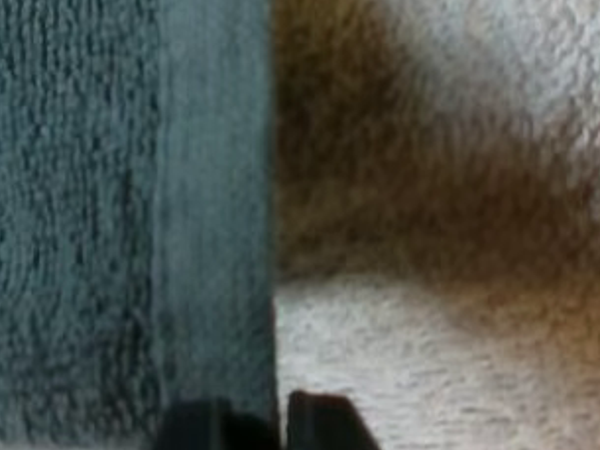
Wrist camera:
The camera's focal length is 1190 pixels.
Prompt: Can you tell how far the spot at pixel (431,401) is from the camera? Use mm. A rough figure will do. Format: JSON
Response: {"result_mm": 176}

Prompt: Let me know the depth of the spot at pixel (337,128). Use mm. A rough figure will do. Format: JSON
Response: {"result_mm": 170}

Prompt: How far does the camera sit from the spot at pixel (349,278)? Use mm. A rough figure will do. Format: JSON
Response: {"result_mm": 176}

Prompt: how far away is the spot at pixel (349,278) from the spot at pixel (431,401)
Use mm. A rough figure will do. Format: JSON
Response: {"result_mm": 21}

Prompt: For this image, determine the depth of the spot at pixel (435,307). Use mm. A rough figure will do. Format: JSON
Response: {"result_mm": 172}

